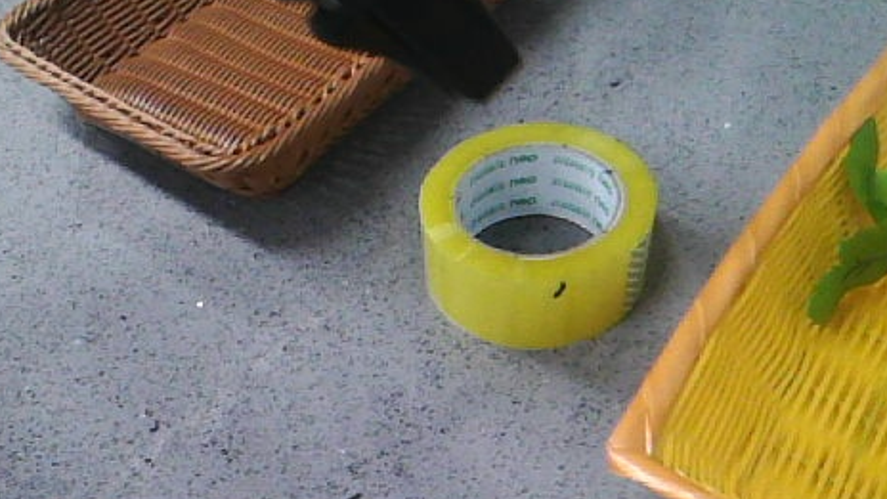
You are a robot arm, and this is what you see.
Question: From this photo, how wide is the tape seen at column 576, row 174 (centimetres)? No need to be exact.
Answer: 10 cm

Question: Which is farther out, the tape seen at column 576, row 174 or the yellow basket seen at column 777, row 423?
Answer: the tape

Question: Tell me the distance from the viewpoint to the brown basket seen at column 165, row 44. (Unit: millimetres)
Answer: 662 mm

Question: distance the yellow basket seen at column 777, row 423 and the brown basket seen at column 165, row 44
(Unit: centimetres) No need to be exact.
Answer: 47 cm

